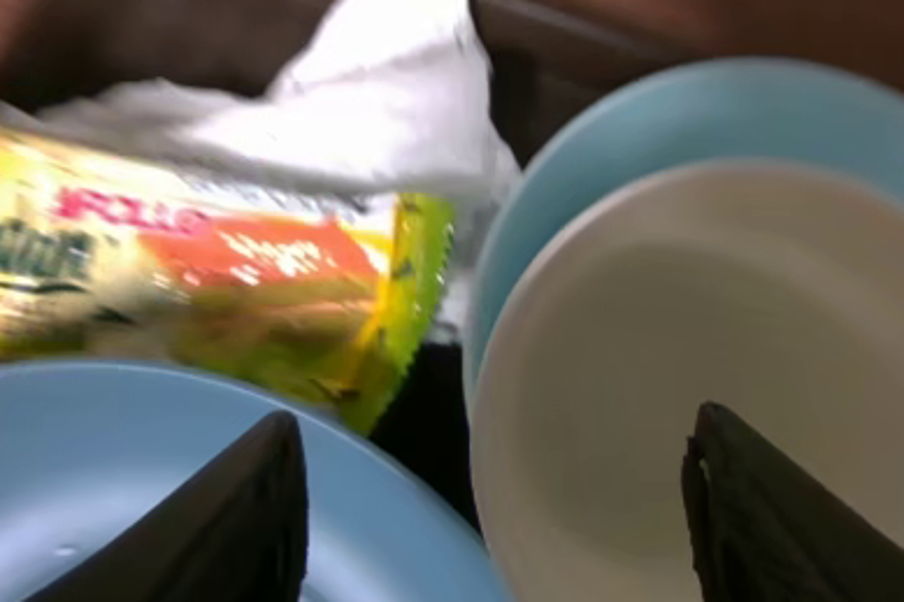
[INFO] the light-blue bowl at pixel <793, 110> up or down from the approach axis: up
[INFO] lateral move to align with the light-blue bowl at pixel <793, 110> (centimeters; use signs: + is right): +6.5
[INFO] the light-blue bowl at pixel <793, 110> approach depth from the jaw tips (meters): 0.082
